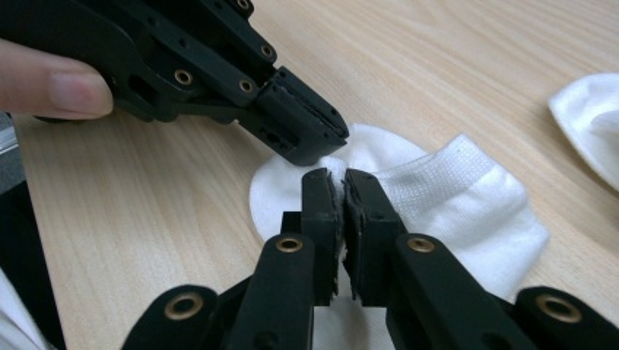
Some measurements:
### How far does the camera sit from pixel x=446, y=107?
0.16 m.

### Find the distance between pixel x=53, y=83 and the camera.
0.10 m.

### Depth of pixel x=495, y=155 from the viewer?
0.14 m.

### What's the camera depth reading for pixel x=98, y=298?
0.13 m.

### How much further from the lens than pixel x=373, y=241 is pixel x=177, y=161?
0.09 m.

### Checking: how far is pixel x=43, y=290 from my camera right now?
0.17 m.

